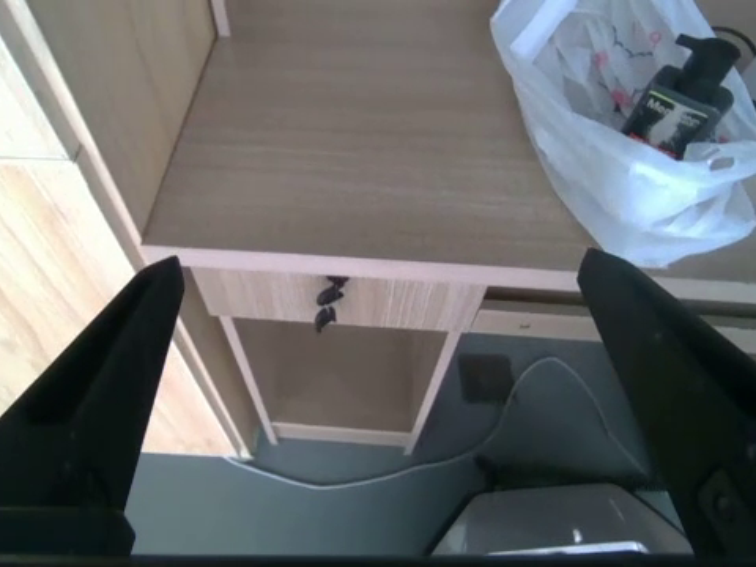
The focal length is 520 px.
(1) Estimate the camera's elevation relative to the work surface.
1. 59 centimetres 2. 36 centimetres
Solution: 2
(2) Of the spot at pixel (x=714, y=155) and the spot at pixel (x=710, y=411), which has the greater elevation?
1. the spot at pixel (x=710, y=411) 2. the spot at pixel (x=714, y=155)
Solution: 1
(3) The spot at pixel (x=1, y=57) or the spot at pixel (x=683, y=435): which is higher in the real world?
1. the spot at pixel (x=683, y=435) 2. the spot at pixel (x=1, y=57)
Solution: 1
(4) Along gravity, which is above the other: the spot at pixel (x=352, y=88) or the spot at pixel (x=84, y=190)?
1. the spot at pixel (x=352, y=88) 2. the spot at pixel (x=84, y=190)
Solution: 2
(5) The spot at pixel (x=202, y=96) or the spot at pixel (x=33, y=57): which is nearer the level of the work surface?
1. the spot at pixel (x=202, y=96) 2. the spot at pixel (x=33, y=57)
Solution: 1
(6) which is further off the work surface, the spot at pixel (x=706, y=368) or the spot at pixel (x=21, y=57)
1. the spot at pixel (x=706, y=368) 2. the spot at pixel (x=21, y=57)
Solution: 1
